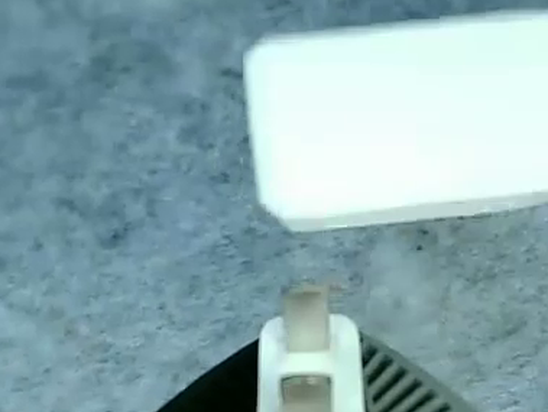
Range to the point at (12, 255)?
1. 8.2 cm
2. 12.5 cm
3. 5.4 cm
2
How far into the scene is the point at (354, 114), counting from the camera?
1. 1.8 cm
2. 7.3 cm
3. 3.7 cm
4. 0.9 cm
2
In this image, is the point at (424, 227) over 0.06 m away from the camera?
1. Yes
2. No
1
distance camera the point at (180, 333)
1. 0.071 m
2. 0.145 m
2
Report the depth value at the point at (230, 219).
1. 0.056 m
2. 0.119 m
2
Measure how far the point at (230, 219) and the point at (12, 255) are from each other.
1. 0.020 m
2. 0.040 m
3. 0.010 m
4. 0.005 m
2
